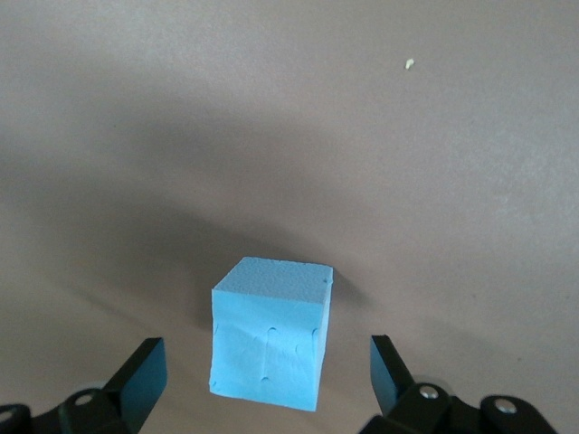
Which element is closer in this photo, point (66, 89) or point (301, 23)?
point (301, 23)

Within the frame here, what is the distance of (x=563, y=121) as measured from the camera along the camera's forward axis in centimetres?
18.5

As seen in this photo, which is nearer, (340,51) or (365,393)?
(340,51)

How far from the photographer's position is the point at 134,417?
11.9 cm

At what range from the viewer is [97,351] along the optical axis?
271 mm

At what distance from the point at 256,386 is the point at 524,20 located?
0.750 feet

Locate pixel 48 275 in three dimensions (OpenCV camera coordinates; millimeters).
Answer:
(-187, 44, 266)

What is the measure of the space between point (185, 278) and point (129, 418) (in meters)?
0.132

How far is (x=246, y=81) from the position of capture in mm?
212

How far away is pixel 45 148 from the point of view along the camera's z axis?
246mm

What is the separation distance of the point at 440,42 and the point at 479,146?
0.061 metres

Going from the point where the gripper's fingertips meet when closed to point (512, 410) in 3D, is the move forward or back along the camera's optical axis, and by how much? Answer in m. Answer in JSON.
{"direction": "back", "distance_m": 0.071}

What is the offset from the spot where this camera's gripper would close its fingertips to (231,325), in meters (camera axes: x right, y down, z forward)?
(-0.018, -0.009, 0.002)

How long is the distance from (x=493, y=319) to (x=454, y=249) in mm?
50

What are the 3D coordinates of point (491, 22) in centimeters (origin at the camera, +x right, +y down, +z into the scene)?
(10.5, -10.3, 18.2)

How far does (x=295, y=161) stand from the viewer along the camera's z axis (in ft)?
0.706

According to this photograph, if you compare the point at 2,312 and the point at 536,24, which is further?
the point at 2,312

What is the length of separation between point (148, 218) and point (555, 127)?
0.251 meters

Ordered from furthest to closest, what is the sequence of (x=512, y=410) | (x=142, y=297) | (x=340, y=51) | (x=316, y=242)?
(x=142, y=297) → (x=316, y=242) → (x=340, y=51) → (x=512, y=410)

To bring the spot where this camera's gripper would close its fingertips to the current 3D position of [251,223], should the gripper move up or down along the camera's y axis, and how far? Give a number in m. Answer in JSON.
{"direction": "up", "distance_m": 0.056}

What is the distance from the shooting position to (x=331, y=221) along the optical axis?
0.716 ft

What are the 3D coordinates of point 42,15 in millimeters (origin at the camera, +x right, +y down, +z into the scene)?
(-161, -131, 224)

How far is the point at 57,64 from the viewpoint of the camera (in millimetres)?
233

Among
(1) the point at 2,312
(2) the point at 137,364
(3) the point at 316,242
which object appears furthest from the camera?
(1) the point at 2,312

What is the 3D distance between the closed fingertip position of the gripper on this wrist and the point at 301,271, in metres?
0.054

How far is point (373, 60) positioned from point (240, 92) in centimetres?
8.0

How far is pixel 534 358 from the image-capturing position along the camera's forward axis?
0.690ft
